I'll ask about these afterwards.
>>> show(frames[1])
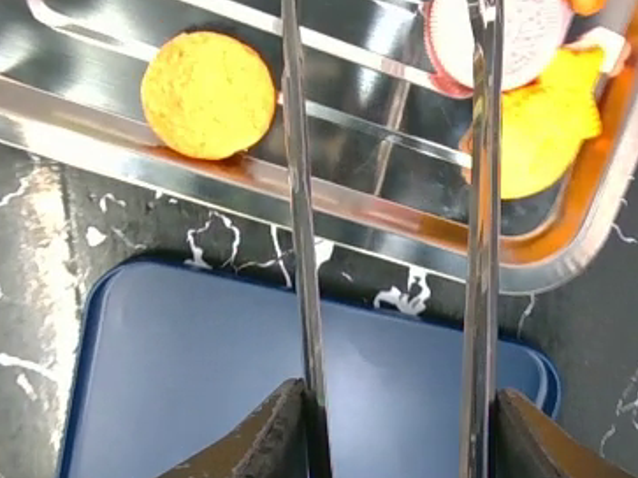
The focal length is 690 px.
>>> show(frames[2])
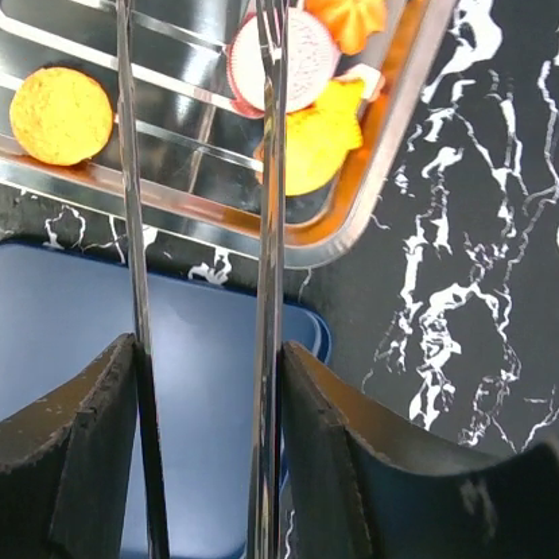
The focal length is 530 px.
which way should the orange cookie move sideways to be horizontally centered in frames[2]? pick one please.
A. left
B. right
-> B
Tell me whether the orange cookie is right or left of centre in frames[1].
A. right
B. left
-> B
